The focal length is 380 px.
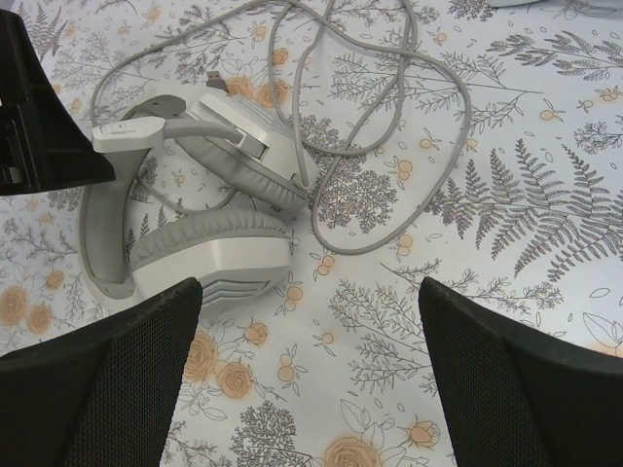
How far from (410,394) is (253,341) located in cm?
12.4

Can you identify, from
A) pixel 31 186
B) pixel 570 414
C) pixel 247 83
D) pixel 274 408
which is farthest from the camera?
pixel 247 83

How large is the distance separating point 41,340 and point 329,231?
11.59 inches

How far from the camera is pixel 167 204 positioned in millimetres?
353

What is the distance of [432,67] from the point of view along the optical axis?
0.314m

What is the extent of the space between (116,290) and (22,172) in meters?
0.107

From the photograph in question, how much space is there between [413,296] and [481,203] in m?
0.084

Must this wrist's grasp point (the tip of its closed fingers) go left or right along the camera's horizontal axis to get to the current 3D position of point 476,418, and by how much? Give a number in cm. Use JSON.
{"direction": "right", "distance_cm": 4.3}

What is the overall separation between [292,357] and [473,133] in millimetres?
221

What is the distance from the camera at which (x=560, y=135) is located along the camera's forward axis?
275 millimetres

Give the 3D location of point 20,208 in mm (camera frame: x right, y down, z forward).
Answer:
(-312, -31, 405)

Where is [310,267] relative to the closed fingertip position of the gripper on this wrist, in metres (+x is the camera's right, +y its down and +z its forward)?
(0.000, 0.004, 0.155)

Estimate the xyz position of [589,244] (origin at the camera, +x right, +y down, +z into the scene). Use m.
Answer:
(0.187, 0.005, 0.255)

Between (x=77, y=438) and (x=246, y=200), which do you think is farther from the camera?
(x=246, y=200)

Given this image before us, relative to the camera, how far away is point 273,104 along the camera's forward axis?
1.140ft

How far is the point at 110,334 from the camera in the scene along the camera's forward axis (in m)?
0.089

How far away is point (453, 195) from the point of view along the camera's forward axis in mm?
286

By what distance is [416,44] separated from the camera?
0.323 meters

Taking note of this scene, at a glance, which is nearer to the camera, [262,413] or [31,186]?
[31,186]

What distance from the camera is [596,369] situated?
63mm

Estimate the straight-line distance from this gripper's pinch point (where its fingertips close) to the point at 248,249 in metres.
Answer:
0.089

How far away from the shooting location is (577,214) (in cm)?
26.0

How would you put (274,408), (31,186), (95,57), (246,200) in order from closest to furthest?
(31,186), (274,408), (246,200), (95,57)

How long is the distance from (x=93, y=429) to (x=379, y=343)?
0.734 ft

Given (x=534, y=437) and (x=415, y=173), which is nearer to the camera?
(x=534, y=437)

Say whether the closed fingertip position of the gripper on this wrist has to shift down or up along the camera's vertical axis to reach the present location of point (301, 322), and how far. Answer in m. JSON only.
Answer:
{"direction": "down", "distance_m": 0.046}

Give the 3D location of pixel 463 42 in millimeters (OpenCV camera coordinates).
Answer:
(125, -161, 311)
